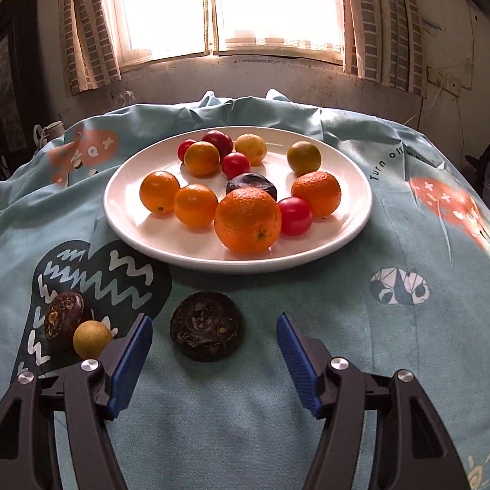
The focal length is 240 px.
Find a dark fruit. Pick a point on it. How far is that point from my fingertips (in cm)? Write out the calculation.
Where the fingertips would meet: pixel (218, 322), depth ~ 12.9 cm
Dark fruit: pixel (242, 181), depth ~ 20.1 cm
Forward = object depth - fingertip depth = 20.1 - 12.9 = 7.2 cm
Right of the fingertips ~ 2.1 cm
Down from the fingertips ~ -10.1 cm
Total distance = sqrt(forward**2 + right**2 + down**2) = sqrt(7.2**2 + 2.1**2 + (-10.1)**2) = 12.6 cm
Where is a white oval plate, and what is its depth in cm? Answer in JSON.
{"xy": [165, 239], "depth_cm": 19.1}
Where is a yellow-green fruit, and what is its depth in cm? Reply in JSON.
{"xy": [302, 154], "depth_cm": 22.8}
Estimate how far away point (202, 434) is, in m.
0.099
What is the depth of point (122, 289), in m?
0.156
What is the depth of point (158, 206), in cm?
19.9
